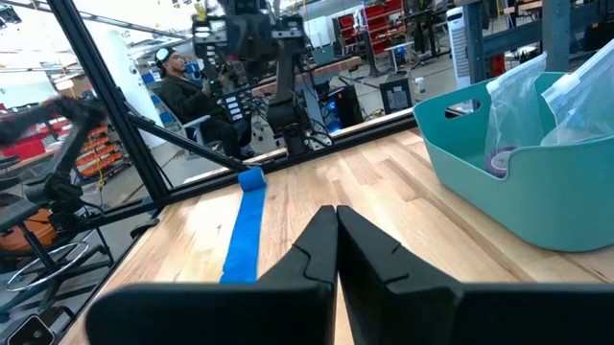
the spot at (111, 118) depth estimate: 0.692 metres.
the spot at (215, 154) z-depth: 0.749 metres.
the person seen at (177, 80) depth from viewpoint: 2.499 metres.
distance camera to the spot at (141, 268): 0.513 metres.
